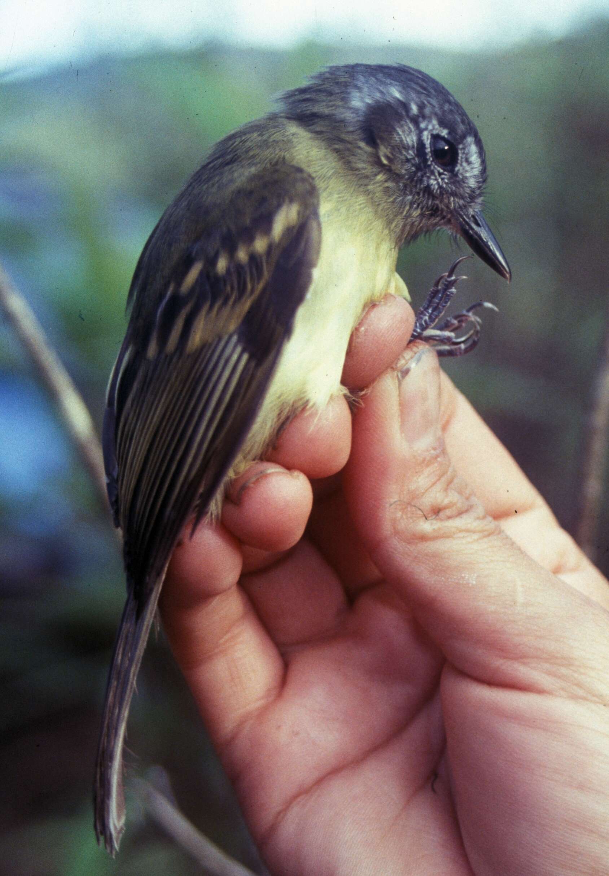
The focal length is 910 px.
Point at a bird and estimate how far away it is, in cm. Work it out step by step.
Position in the image: (272, 315)
Opposite edges: (100, 842), (401, 64)
Span in pixels = sqrt((401 - 100)**2 + (842 - 64)**2) = 834 px
True span ~ 12.2 cm
Depth = focal length * true span / span in pixels = 910 * 12.2 / 834 = 13.3 cm
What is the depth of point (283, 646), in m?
0.162
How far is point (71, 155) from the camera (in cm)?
17.4
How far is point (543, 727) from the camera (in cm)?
12.0
